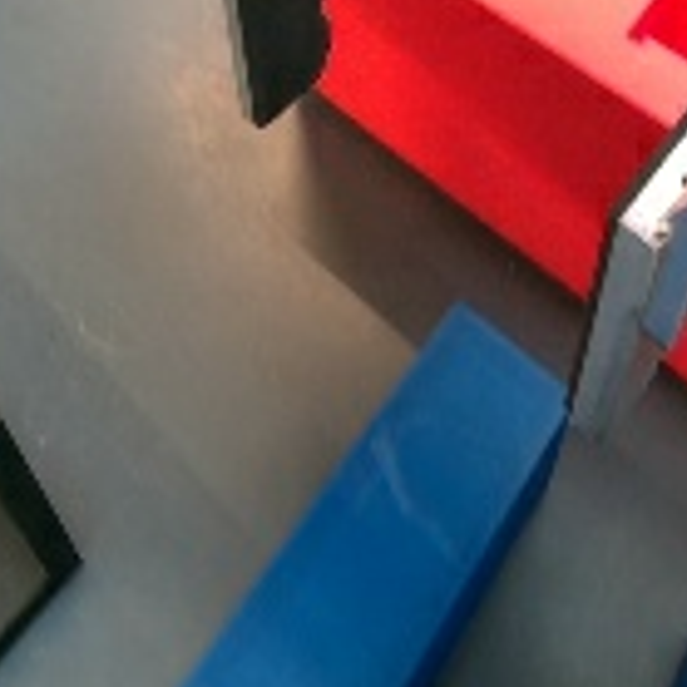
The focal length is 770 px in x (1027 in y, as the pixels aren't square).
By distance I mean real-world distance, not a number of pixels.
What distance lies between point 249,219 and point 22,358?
0.07m

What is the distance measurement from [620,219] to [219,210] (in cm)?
13.7

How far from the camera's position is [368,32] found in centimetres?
20.7

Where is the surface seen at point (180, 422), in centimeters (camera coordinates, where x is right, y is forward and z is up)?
(-4.0, 19.1, -1.5)

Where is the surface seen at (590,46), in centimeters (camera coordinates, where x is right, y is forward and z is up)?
(5.4, 16.7, 4.9)

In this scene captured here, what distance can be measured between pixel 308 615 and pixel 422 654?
0.069 feet

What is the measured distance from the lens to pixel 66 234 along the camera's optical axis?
21.9 cm

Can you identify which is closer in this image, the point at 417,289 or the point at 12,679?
the point at 12,679

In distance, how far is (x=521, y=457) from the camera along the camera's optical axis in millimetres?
150

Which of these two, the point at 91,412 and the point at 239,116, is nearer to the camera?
the point at 91,412

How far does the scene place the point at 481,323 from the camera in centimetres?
16.4

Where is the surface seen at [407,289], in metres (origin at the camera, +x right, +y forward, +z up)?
(0.017, 0.207, 0.011)

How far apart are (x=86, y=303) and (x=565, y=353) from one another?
126mm

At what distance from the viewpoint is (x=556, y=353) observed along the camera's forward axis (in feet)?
0.64

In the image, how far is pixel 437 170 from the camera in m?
0.21

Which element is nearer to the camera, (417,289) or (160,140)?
(417,289)

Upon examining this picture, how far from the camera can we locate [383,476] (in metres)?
0.15

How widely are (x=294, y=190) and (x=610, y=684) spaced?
0.13 metres

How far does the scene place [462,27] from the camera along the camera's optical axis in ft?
0.60

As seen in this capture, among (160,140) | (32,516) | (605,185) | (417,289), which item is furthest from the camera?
(160,140)

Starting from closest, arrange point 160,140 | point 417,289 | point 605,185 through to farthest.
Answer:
point 605,185 < point 417,289 < point 160,140

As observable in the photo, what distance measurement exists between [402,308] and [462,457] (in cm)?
5.9

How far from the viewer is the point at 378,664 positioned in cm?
13.3
